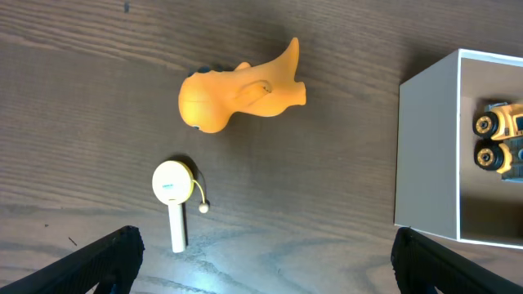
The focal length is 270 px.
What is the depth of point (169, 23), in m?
0.344
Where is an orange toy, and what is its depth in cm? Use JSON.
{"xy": [258, 90], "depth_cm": 26.1}
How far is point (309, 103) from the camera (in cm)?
34.5
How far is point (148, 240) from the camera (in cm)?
30.5
